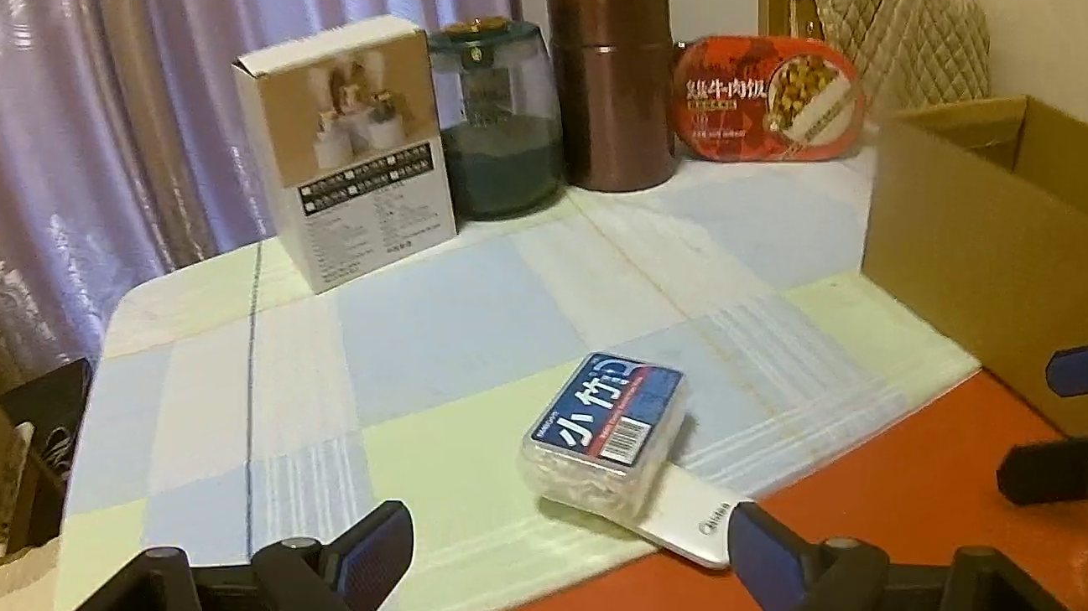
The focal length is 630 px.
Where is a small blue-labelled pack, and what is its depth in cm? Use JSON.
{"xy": [599, 445], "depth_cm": 26.4}
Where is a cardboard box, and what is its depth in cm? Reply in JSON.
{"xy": [338, 108], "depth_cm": 39.6}
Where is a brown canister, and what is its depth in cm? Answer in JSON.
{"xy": [609, 24], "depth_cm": 47.2}
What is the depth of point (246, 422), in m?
0.355
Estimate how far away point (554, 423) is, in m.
0.274
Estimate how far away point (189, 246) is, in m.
1.178
